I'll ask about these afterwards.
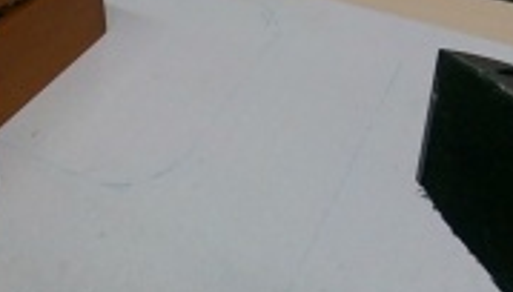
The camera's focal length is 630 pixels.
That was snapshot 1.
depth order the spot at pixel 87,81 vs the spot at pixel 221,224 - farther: the spot at pixel 87,81
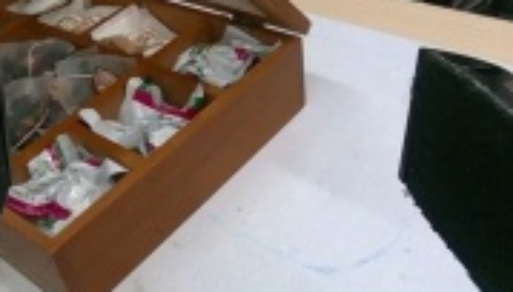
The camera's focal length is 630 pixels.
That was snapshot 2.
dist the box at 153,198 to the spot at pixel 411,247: 13 cm
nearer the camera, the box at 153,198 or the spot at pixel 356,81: the box at 153,198
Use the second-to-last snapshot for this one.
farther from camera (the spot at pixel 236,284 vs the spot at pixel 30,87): the spot at pixel 30,87
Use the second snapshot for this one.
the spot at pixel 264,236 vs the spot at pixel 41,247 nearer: the spot at pixel 41,247
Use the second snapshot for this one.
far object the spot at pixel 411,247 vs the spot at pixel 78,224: the spot at pixel 411,247
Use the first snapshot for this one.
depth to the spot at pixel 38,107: 32 cm
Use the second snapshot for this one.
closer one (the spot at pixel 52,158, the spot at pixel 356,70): the spot at pixel 52,158
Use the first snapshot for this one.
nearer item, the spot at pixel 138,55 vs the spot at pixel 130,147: the spot at pixel 130,147
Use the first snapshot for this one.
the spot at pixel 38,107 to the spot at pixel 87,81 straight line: 3 cm
